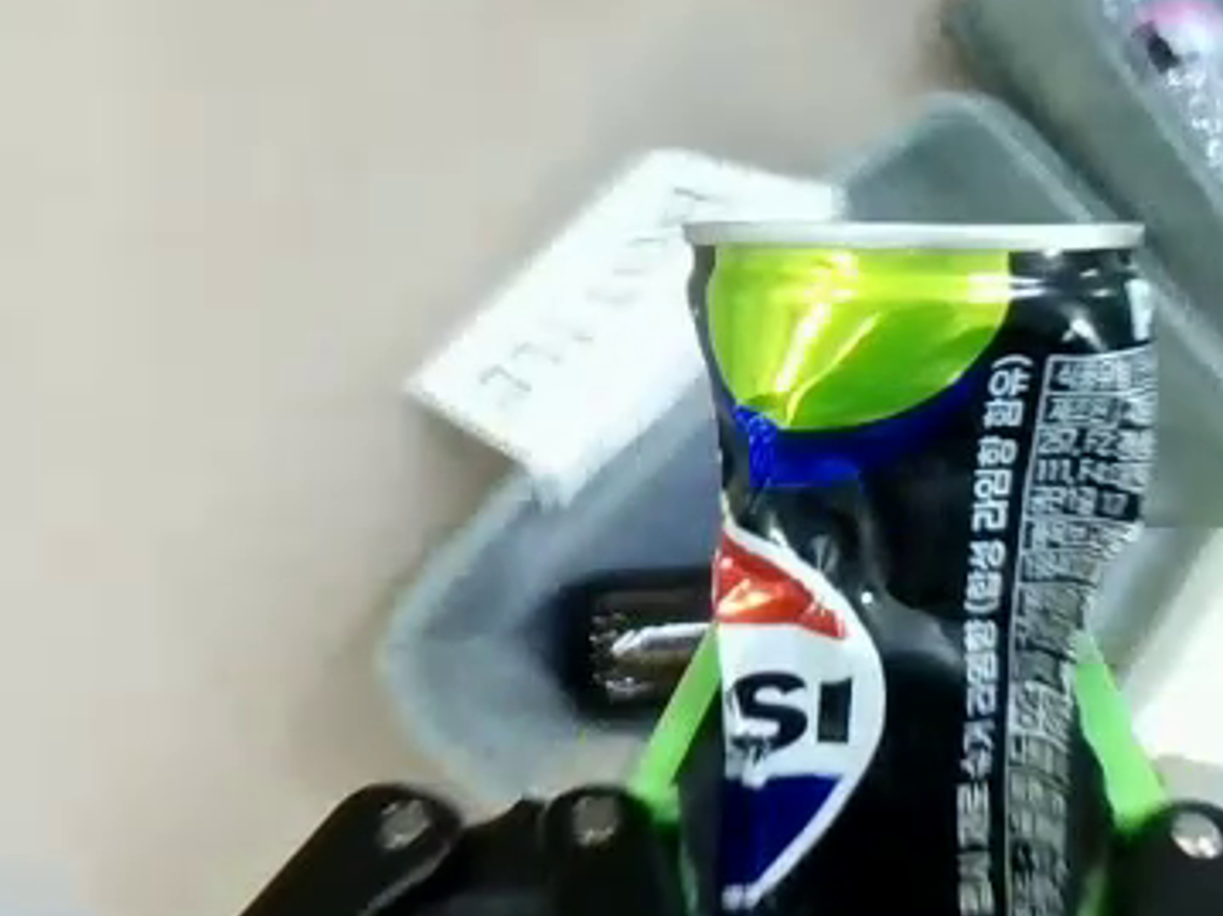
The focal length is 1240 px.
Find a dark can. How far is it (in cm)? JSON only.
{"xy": [935, 396], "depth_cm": 11.8}
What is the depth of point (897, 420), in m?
0.12
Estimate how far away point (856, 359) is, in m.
0.12
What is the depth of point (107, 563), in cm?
36.2
